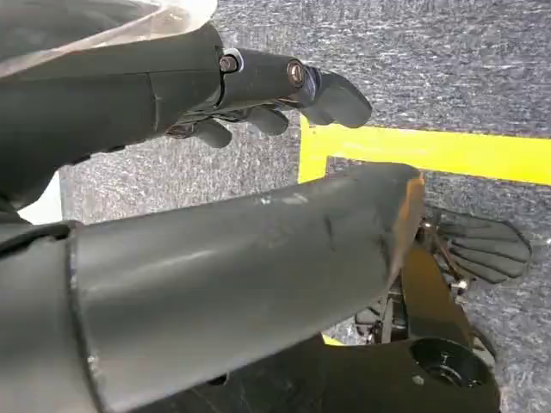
I want to know how far pixel [393, 56] is from the camera. A rough figure will do. Don't use digits. sixty-one centimetres
What's the depth to pixel [392, 57]? A rough figure will do. Don't use digits. sixty-one centimetres
Which is nearest the camera out of pixel [501, 336] and pixel [248, 29]? pixel [501, 336]
depth from camera for pixel [292, 45]
A rough figure will do. Don't use digits. seventy-two centimetres
What depth would a depth sensor at the camera report for pixel [479, 195]? A rough figure will do. Don't use digits. fifty-seven centimetres
need distance pixel [409, 95] to pixel [392, 57]
A rough figure will do. Don't use digits. seven centimetres
From this vantage point, how far off is pixel [409, 95]? A rough figure will do. Don't use digits. sixty-one centimetres
What's the straight distance from pixel [479, 195] over to pixel [248, 29]? A rough figure will do. Don't use digits. fifty-five centimetres
